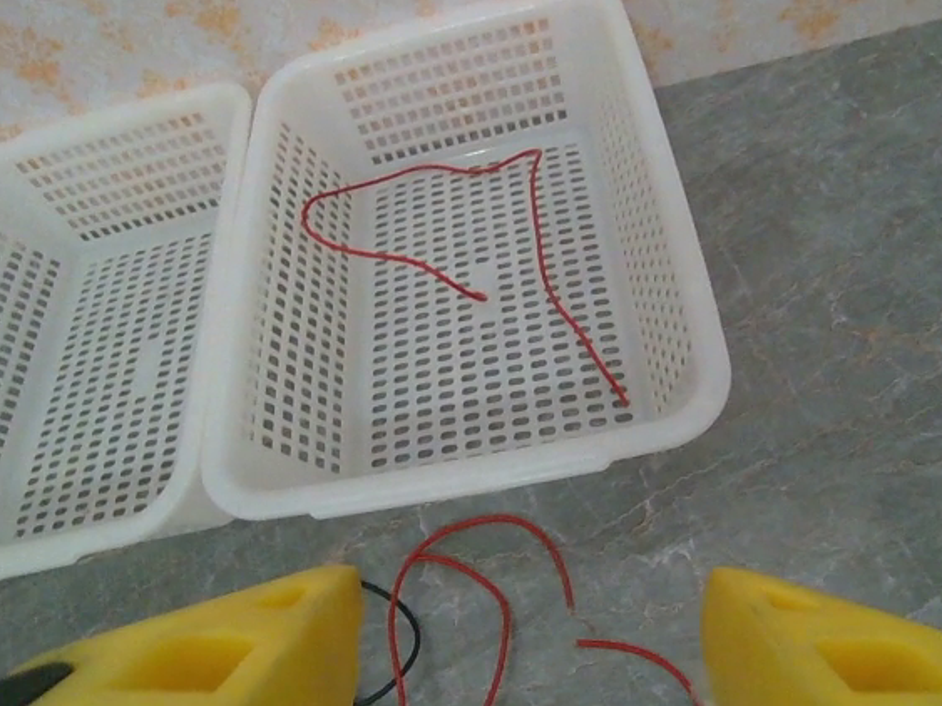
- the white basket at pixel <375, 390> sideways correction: Left by 107 mm
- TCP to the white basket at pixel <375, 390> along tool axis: 320 mm
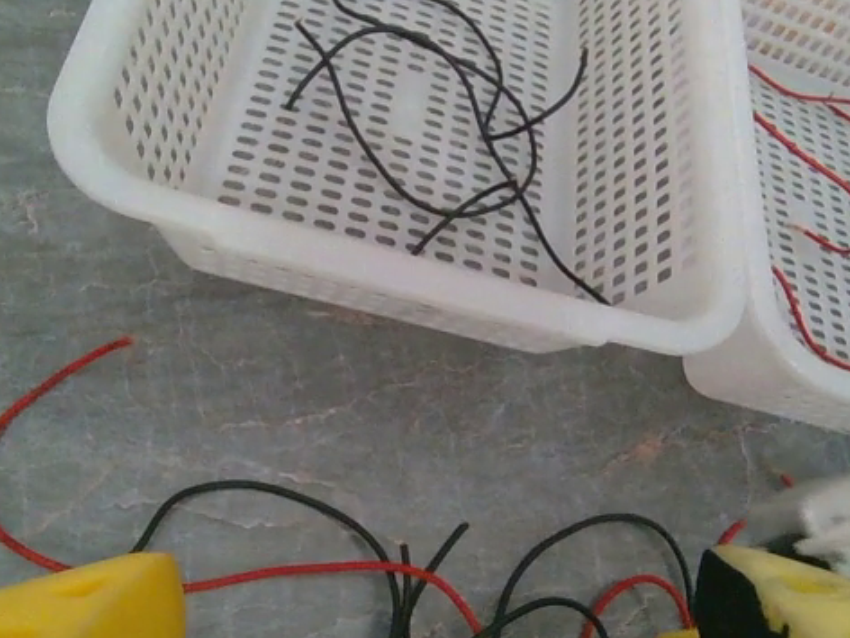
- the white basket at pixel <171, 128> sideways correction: Left by 114 mm
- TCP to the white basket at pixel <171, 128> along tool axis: 242 mm
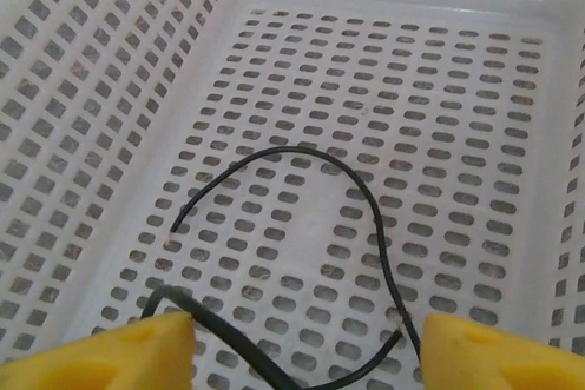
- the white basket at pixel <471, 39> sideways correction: Right by 85 mm
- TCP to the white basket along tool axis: 178 mm
